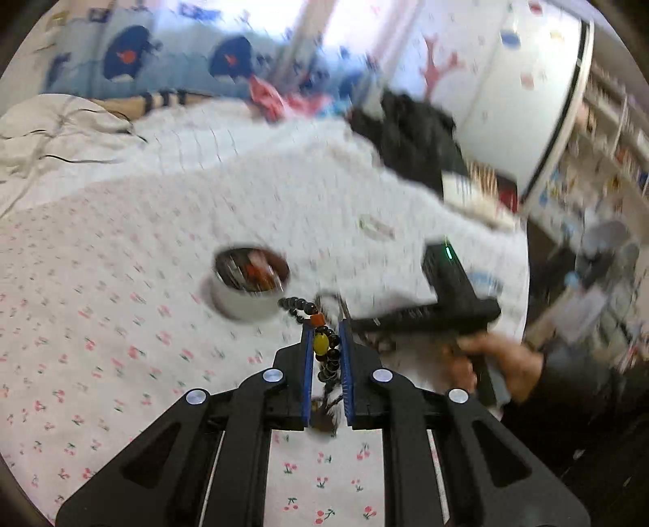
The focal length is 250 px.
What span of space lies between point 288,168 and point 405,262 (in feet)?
1.27

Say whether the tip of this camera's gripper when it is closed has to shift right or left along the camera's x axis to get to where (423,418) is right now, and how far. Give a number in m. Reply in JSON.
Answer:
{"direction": "right", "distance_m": 0.030}

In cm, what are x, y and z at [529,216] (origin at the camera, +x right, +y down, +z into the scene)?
(132.6, -31.3, 117.5)

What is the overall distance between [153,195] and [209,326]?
0.32m

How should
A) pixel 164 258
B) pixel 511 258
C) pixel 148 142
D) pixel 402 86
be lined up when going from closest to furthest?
pixel 164 258
pixel 148 142
pixel 511 258
pixel 402 86

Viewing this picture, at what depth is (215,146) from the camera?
591mm

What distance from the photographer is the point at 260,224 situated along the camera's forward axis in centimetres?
43.4

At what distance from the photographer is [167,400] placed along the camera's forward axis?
180 mm

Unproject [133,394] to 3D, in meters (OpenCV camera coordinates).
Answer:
(-0.183, 0.125, 0.166)

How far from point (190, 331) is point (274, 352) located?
97mm

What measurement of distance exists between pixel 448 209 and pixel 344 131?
0.57 metres

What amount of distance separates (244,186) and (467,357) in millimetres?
505

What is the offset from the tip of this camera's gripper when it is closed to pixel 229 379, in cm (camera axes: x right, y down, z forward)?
(-9.3, 8.0, 8.9)

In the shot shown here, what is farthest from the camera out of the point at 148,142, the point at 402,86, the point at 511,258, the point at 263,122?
the point at 402,86

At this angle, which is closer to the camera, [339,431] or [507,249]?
[339,431]

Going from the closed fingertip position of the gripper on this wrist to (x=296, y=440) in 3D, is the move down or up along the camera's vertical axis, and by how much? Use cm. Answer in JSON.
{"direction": "down", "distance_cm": 13.0}

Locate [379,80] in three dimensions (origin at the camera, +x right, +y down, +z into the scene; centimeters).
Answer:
(39.4, -126.4, 134.3)

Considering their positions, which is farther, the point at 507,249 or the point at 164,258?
the point at 507,249

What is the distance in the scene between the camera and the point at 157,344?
0.693ft

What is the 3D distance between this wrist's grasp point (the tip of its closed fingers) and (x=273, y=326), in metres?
0.17

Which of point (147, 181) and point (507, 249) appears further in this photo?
point (507, 249)

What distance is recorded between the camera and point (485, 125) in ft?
3.79

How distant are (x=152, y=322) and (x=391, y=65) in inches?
77.74

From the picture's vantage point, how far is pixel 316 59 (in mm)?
953

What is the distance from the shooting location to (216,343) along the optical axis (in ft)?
0.79

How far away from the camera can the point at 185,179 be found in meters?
0.47

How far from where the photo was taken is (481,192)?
84.0 cm
